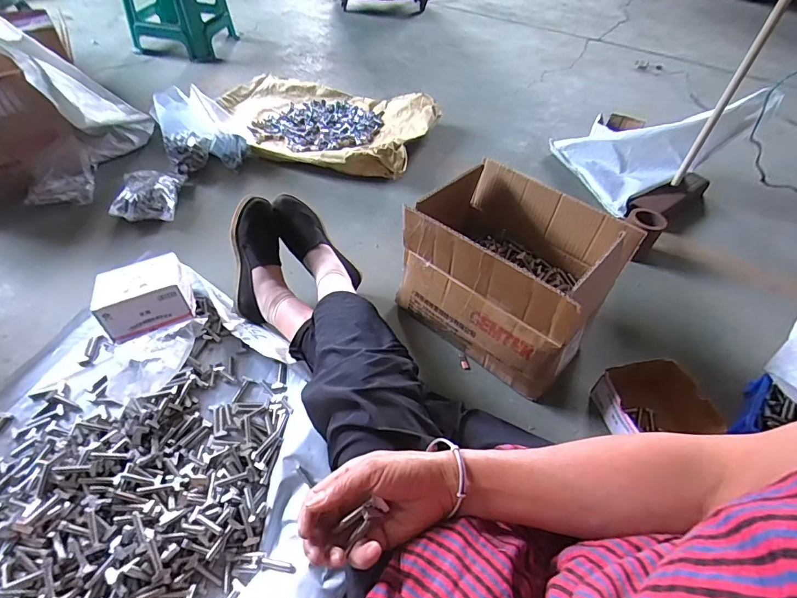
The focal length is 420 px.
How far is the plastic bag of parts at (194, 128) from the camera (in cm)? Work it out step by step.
Edge pixels: (160, 132), (250, 133)
Real span ≈ 25.4 cm
Span in pixels = √((250 - 160)² + (133 - 132)²) = 90 px
Depth = focal length · real span / span in pixels = 420 · 25.4 / 90 = 118.5 cm
